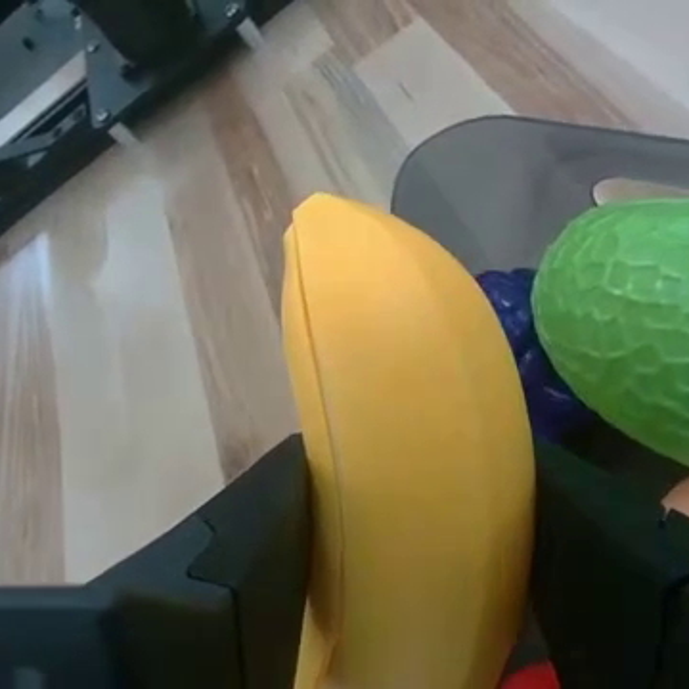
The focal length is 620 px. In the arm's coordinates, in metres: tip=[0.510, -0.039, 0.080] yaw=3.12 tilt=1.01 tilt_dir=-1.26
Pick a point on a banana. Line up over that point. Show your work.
Banana: at (404, 441)
Where the gripper would land: (410, 452)
Gap right in the image: about 0.009 m
Gap up in the image: about -0.009 m
Image right, in the arm's axes = (cos(yaw), sin(yaw)) = (cos(3.12), sin(3.12)) = (-1.000, 0.022)
Image up, in the arm's axes = (-sin(yaw), cos(yaw)) = (-0.022, -1.000)
Move = gap right * image right + gap up * image up = 0.009 * (-1.000, 0.022) + (-0.009) * (-0.022, -1.000) = (-0.009, 0.009) m
Goal = tip + move = (0.510, -0.039) + (-0.009, 0.009) = (0.501, -0.030) m
Distance to move = sqrt((-0.009)^2 + 0.009^2) = 0.013 m
Lined up already (within 0.02 m)? 0.013 < 0.02, so yes
